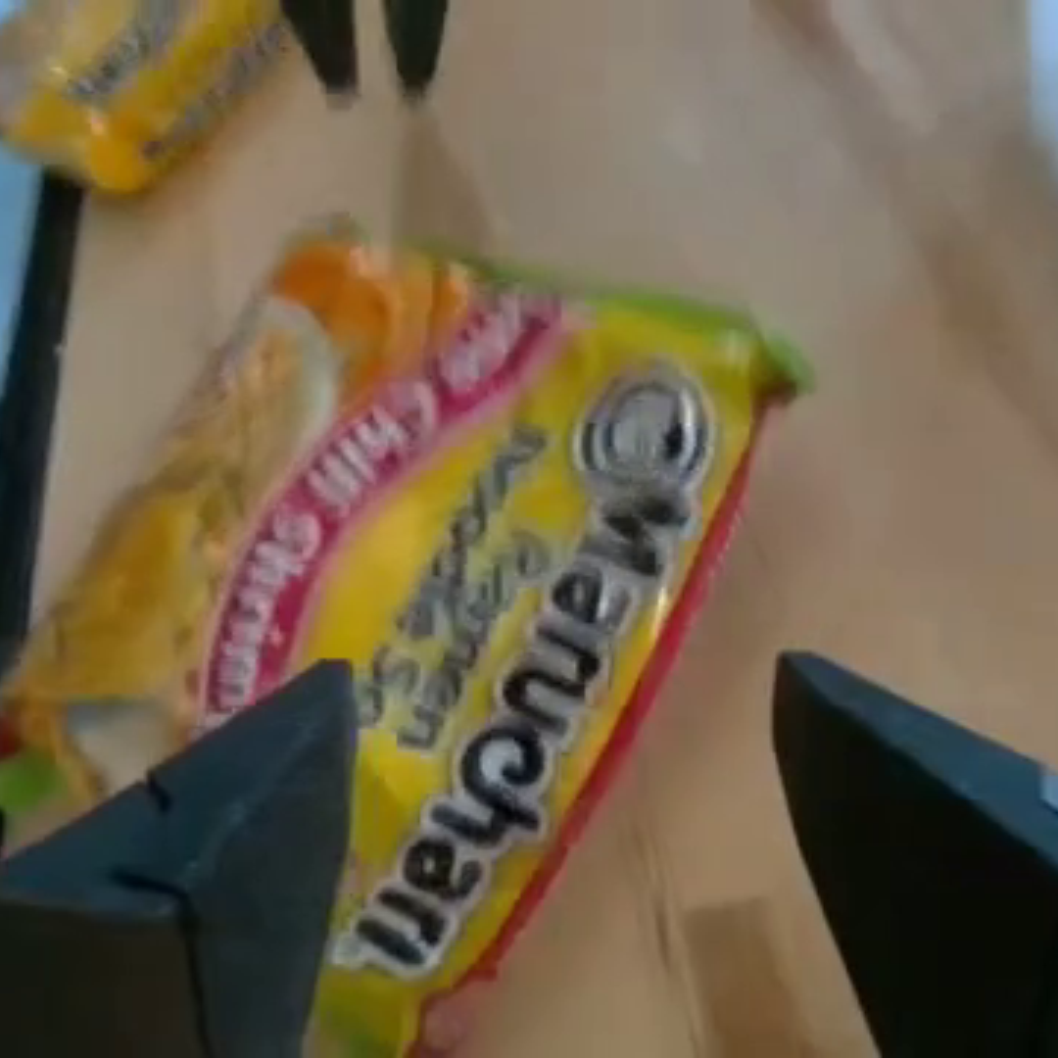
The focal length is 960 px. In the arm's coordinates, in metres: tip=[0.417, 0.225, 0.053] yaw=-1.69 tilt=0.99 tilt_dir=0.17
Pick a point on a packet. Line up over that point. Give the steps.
Packet: at (468, 648)
Going straight down, the gripper lands at: (692, 819)
Error right in the picture ~ -0.024 m
Error up in the picture ~ 0.019 m
Picture right, in the arm's axes = (cos(yaw), sin(yaw)) = (cos(-1.69), sin(-1.69)) = (-0.119, -0.993)
Picture up, in the arm's axes = (-sin(yaw), cos(yaw)) = (0.993, -0.119)
Move = error right * picture right + error up * picture up = -0.024 * (-0.119, -0.993) + 0.019 * (0.993, -0.119) = (0.022, 0.022) m
Goal = tip + move = (0.417, 0.225) + (0.022, 0.022) = (0.439, 0.247) m
Distance to move = sqrt(0.022**2 + 0.022**2) = 0.031 m
Lined up already (within 0.02 m)? 0.031 >= 0.02, so no
